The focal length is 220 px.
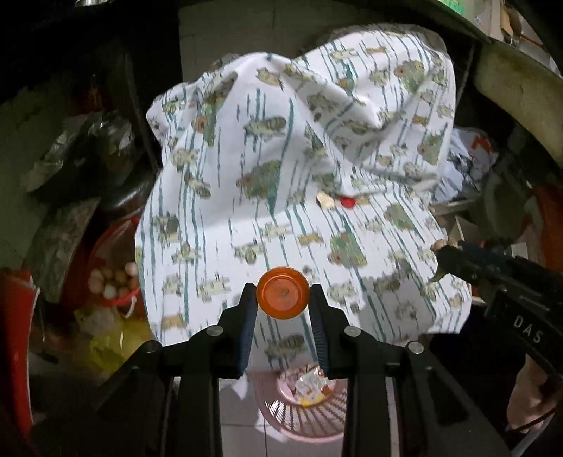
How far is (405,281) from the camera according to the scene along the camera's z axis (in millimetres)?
315

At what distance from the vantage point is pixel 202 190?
299 mm

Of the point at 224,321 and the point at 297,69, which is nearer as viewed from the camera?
the point at 224,321

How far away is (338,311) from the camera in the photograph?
0.096 meters

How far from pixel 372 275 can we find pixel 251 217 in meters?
0.228

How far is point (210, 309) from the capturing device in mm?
280

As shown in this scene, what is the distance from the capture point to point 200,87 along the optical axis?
24.0cm

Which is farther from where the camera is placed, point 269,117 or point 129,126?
point 129,126

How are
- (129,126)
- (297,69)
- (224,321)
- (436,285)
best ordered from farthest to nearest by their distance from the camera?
(129,126), (436,285), (297,69), (224,321)

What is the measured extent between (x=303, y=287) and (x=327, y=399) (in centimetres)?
53.9

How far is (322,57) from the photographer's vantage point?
0.283m

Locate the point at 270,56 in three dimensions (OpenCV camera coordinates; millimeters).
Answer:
(-12, -215, 196)

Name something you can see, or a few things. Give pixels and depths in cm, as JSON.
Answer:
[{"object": "orange bottle cap", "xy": [283, 297], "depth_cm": 11.8}, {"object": "red cap", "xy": [347, 201], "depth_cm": 42.0}, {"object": "pale scrap", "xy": [326, 200], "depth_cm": 40.7}, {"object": "patterned cloth", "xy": [299, 176], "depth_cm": 35.2}, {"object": "red bucket", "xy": [113, 281], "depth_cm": 42.1}]

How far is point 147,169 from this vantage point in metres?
0.484

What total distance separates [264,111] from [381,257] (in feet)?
0.960

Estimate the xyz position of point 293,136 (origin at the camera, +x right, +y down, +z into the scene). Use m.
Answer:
(0.017, -0.130, 0.266)

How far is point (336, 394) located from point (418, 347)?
0.555 metres

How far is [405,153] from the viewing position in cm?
39.9
